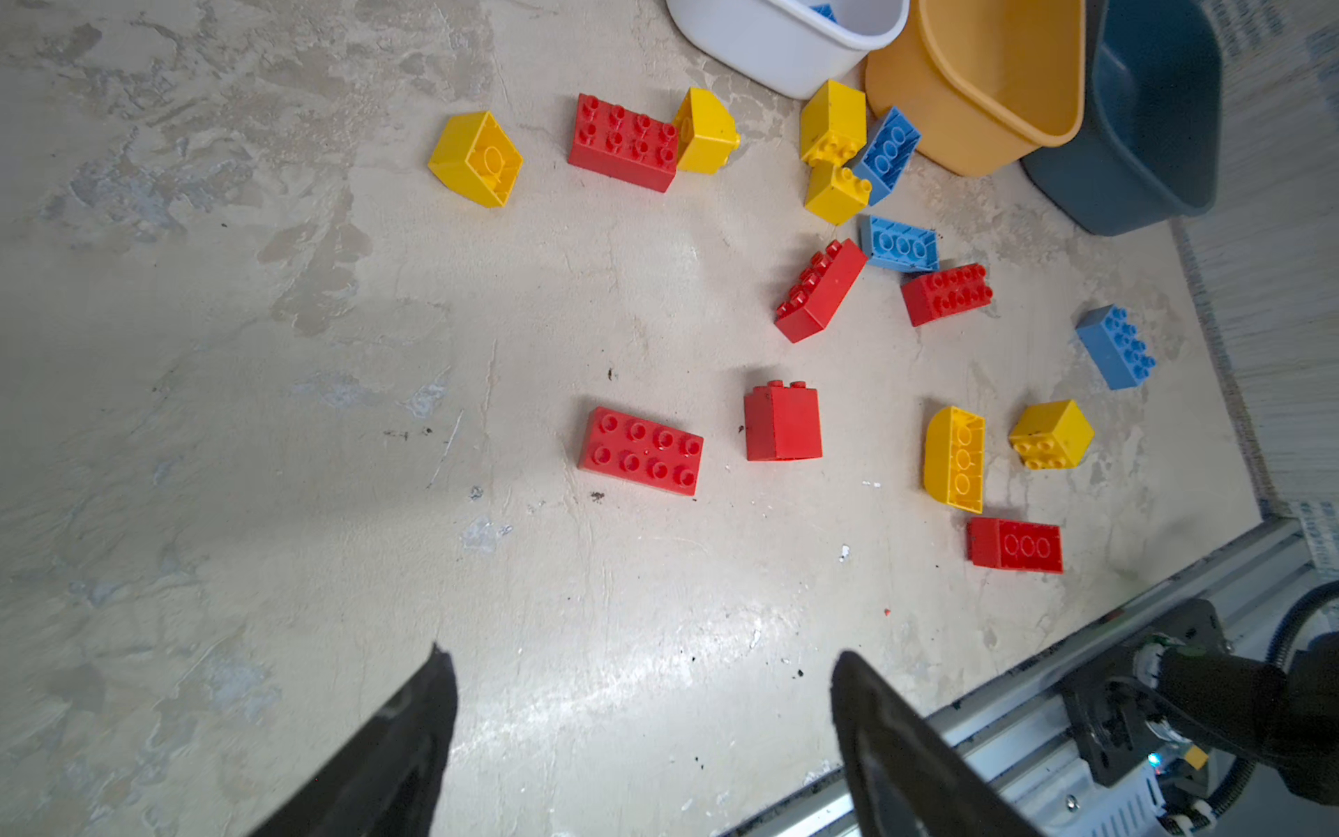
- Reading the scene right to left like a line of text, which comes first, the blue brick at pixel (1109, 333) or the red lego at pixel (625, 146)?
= the blue brick
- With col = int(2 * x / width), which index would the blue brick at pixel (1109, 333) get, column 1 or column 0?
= column 1
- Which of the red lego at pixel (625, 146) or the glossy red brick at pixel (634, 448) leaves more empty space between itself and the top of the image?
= the glossy red brick
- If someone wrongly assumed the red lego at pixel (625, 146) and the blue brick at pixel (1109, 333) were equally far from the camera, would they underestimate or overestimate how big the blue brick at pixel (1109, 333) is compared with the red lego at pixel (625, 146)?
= underestimate
